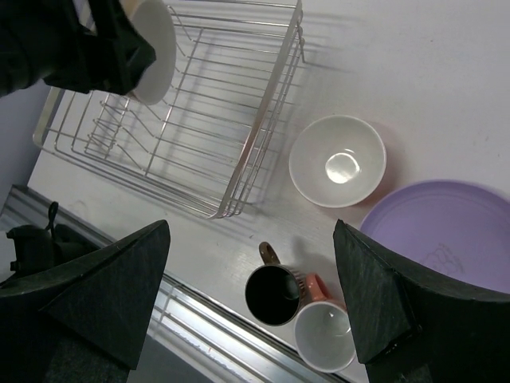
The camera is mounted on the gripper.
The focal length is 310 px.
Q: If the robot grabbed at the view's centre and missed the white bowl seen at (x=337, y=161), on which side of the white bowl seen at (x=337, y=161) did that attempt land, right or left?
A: left
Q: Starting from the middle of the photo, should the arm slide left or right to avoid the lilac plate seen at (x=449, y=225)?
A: left
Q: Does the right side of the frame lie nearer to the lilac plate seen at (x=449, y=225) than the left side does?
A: yes
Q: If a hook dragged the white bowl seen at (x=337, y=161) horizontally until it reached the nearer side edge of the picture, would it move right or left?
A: right
